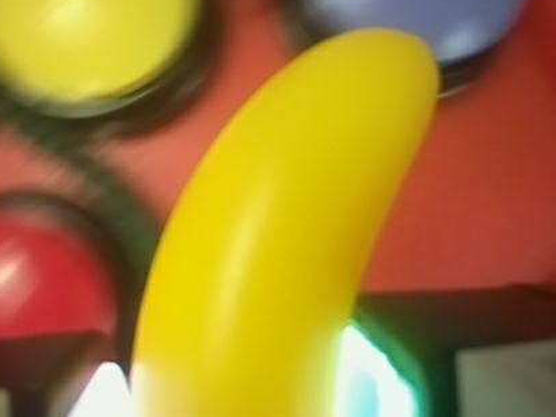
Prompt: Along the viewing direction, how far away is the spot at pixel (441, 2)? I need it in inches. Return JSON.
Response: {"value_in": 5.6}

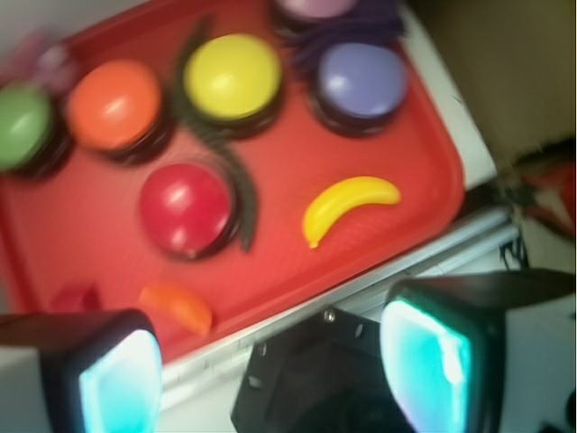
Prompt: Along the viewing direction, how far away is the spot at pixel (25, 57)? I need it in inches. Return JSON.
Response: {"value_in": 9.6}

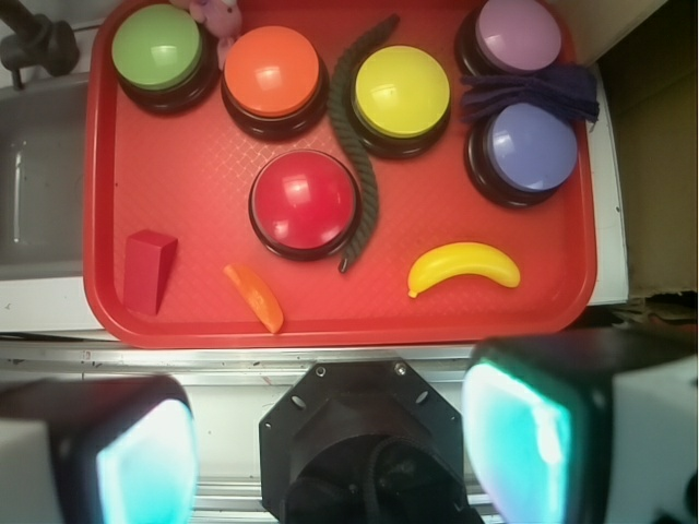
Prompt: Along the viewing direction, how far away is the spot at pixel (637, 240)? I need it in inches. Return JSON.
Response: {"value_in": 11.7}

